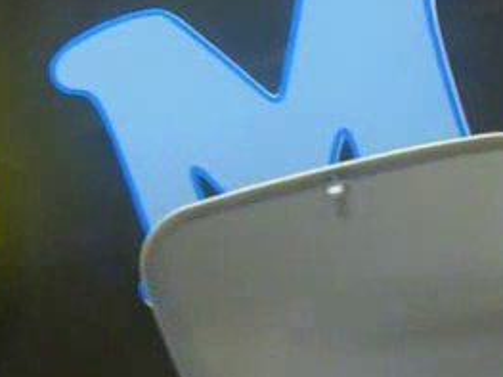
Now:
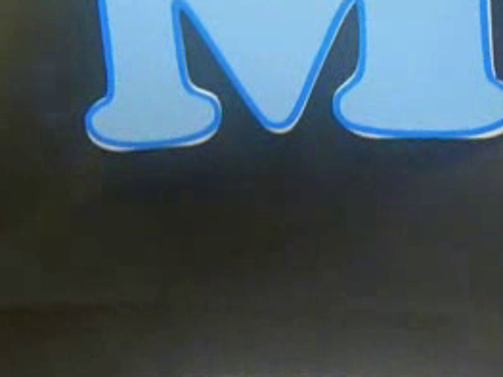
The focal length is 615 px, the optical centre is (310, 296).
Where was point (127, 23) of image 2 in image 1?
[155, 195]
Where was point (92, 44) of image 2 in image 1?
[129, 218]
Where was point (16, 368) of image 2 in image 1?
out of view
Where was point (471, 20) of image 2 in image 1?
[446, 126]
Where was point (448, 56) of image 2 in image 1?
hidden
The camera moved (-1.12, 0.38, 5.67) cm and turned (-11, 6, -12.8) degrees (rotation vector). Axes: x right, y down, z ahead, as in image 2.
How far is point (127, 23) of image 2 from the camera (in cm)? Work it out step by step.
Match in image 1: (155, 195)
Lens distortion: too large to triangulate
Depth by eye ≈ 39.6 cm
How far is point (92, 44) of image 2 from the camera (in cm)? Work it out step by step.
Match in image 1: (129, 218)
Lens distortion: too large to triangulate
Depth by eye ≈ 40.7 cm
